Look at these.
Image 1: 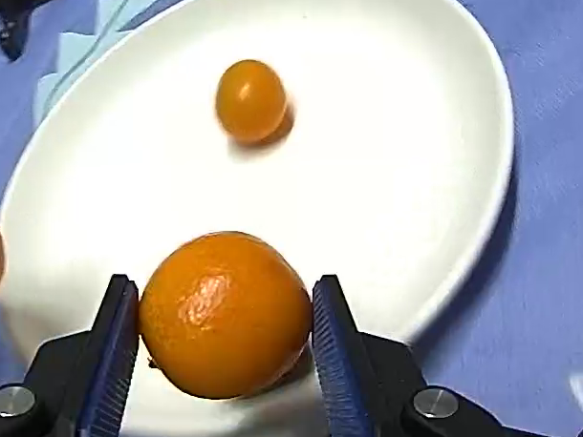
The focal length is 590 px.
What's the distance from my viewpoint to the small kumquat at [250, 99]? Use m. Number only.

0.269

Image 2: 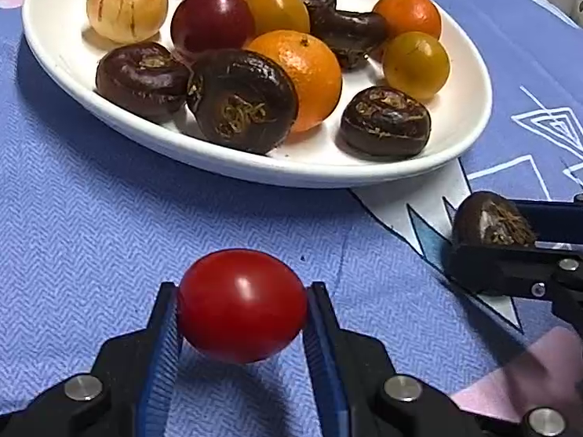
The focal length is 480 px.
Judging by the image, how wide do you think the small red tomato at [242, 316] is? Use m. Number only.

0.030

